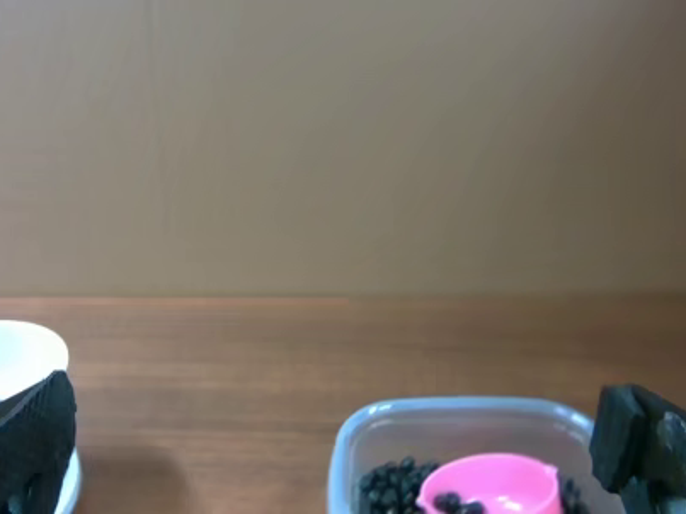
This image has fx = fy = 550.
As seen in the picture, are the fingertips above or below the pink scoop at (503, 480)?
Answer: above
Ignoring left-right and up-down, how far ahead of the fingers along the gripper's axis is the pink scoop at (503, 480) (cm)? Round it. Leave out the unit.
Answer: 16
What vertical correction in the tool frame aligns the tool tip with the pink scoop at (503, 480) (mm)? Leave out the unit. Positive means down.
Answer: +214
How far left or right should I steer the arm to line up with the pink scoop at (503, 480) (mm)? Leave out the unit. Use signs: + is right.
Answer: +94
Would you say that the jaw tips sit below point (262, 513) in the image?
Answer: no
